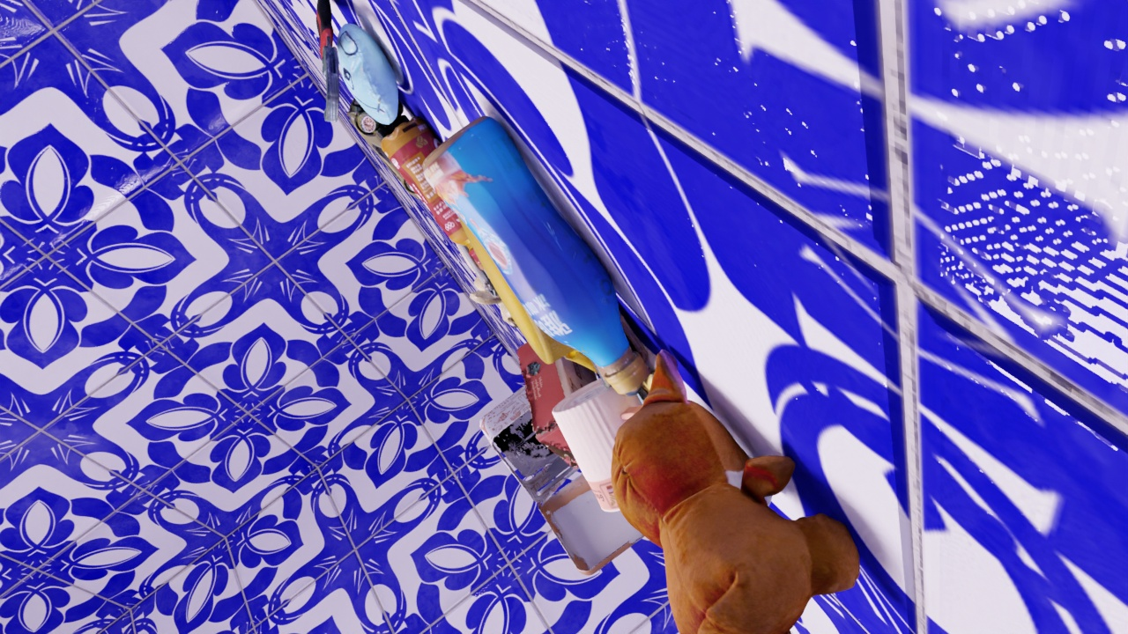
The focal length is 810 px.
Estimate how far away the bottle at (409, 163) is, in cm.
91.4
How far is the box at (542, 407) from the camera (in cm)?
96.3
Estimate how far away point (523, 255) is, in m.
0.544
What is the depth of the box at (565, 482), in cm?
112.0
